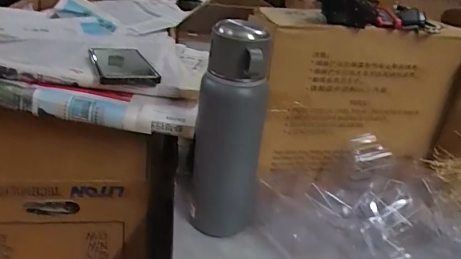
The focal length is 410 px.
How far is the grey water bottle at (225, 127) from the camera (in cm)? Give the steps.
Endpoints: (243, 20), (216, 236)
Real span ≈ 27.4 cm
Span in pixels = √((243 − 216)² + (236 − 20)²) = 218 px
Depth = focal length × real span ÷ span in pixels = 410 × 27.4 ÷ 218 = 51.5 cm
